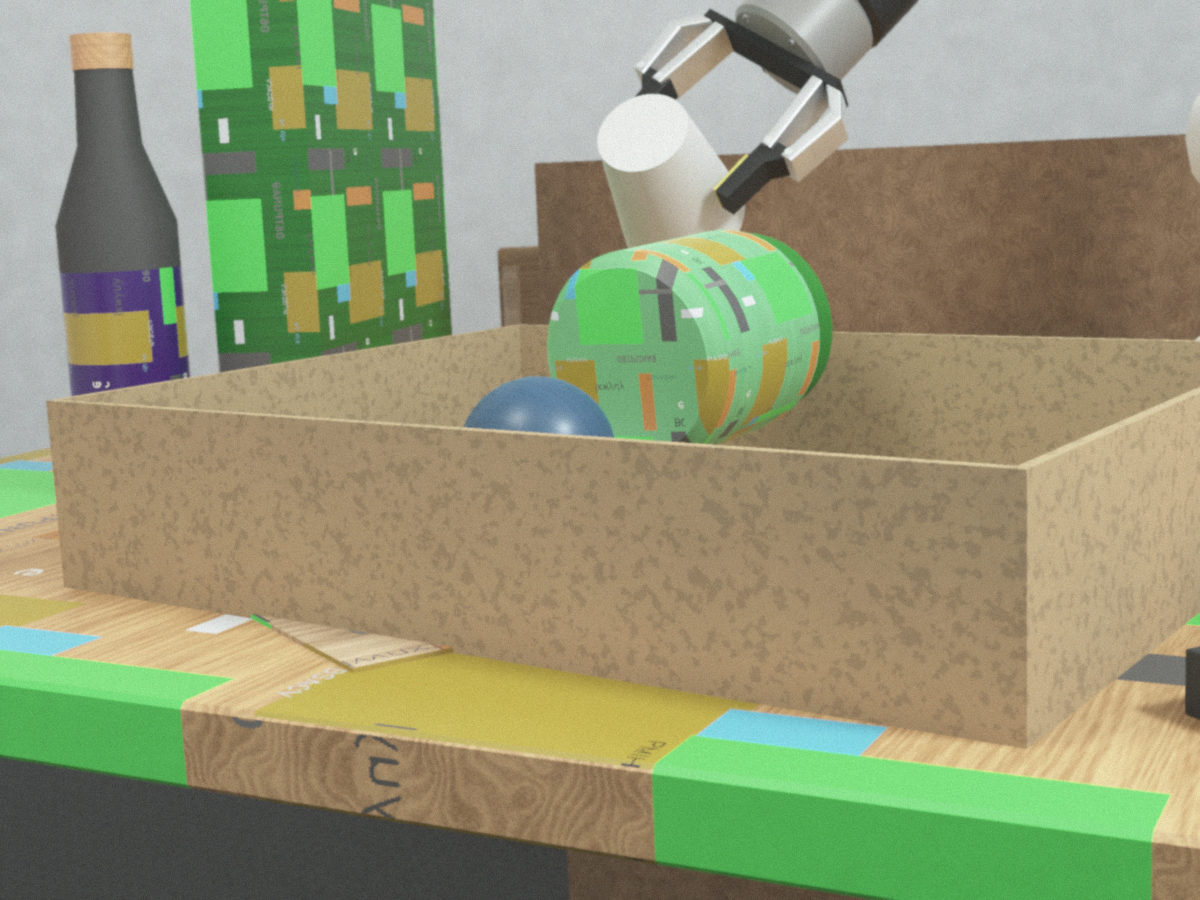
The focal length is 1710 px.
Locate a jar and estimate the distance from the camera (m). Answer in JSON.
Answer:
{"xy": [693, 336], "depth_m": 0.659}

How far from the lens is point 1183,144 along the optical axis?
52.59 inches

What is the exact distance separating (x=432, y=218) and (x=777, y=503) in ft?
1.97

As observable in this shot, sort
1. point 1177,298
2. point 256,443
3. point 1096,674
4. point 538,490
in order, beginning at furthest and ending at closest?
point 1177,298 > point 256,443 > point 538,490 > point 1096,674

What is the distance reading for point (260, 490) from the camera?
607 millimetres

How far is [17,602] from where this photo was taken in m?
0.66

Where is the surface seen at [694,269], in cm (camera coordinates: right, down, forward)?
(3.7, -7.0, 66.8)

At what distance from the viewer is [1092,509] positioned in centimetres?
48.2

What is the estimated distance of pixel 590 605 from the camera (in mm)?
529

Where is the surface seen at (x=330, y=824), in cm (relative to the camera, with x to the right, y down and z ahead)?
(-41.2, 57.2, 261.5)

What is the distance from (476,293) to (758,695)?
3.58 metres

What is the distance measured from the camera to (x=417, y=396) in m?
0.84

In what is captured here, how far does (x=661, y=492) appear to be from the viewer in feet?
1.66

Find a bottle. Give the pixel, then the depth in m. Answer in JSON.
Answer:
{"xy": [117, 236], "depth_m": 0.841}

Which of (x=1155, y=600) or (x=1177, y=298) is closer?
(x=1155, y=600)

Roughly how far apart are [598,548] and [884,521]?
98 mm

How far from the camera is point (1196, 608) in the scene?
57.1cm

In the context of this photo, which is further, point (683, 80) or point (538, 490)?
point (683, 80)

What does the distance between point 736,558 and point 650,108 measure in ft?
1.55
